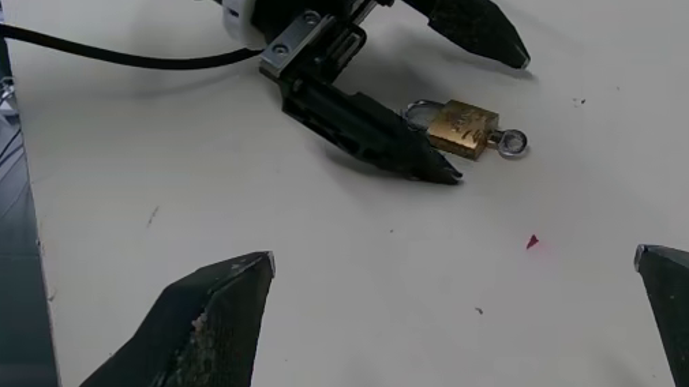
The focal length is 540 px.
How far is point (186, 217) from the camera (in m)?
0.214
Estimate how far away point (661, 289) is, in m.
0.095
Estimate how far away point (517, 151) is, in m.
0.219
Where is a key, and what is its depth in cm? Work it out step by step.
Pixel: (460, 128)
Edge pixels: (403, 112), (526, 149)
Apparent size = sqrt((526 - 403)^2 + (149 - 112)^2) = 128 px
Physical size: about 5.7 cm
Distance = focal length * physical size / apparent size = 540 * 5.7 / 128 = 24.0 cm
